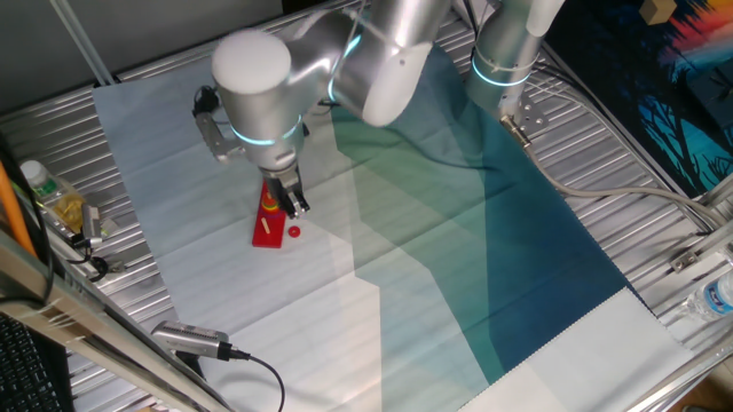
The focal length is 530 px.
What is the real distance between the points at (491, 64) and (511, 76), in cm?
4.8
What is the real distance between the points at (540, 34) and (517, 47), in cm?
4.6
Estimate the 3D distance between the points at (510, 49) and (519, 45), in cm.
1.9
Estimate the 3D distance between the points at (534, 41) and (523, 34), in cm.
3.7
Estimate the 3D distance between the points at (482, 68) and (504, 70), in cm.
4.7
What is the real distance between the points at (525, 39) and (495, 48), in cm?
6.0
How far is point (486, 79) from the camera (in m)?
1.091
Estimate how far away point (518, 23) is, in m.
0.950
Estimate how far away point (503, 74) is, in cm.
106.3
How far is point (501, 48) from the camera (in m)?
1.010
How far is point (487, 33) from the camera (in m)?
1.018
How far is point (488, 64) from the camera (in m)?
1.058
